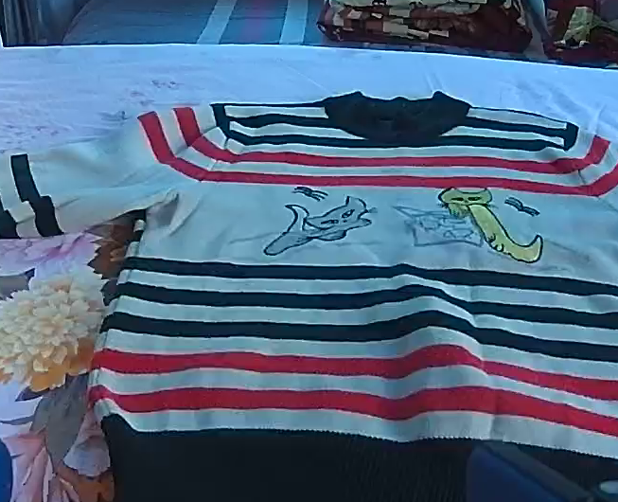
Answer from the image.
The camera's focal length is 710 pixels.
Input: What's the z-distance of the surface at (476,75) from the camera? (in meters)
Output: approximately 0.852 m
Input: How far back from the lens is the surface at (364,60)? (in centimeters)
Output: approximately 88.3 cm
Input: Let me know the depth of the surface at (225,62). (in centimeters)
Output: approximately 88.0 cm
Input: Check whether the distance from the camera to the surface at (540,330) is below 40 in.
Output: yes
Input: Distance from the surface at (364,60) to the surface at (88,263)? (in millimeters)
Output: approximately 489 mm
